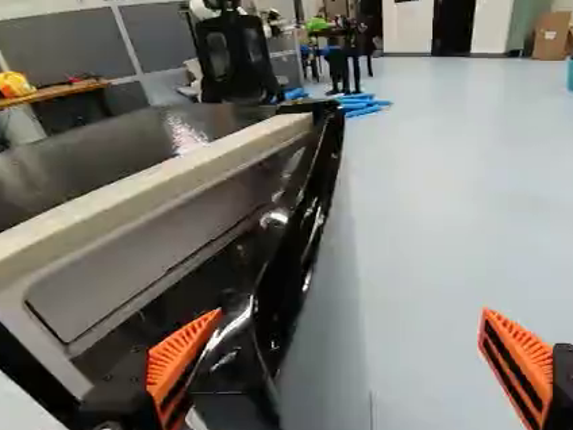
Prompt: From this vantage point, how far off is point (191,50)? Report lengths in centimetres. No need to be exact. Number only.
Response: 324

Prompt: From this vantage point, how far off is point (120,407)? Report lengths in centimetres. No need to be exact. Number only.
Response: 11

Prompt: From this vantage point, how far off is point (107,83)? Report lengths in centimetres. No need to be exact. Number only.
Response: 268

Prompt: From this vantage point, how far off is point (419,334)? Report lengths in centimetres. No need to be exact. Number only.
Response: 96

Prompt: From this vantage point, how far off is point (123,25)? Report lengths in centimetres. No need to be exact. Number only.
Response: 288

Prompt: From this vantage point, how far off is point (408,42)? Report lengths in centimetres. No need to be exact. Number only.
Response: 661

